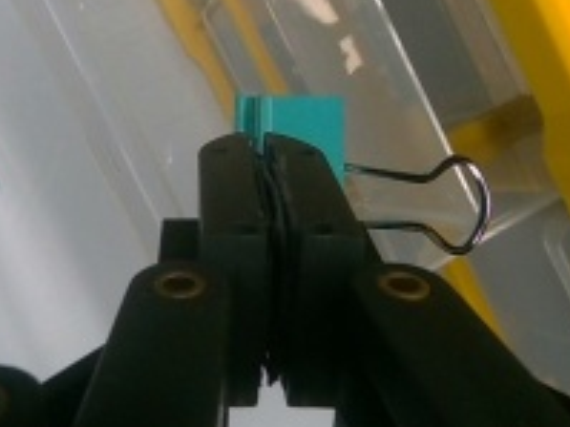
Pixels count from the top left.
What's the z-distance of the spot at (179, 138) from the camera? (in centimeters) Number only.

42.9

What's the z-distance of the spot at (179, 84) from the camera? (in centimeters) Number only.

42.7

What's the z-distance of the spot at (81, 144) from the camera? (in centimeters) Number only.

41.0

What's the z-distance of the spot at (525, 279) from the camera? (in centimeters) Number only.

21.9

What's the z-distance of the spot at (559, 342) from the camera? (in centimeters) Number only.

22.0

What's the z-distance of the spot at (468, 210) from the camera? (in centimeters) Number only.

16.6

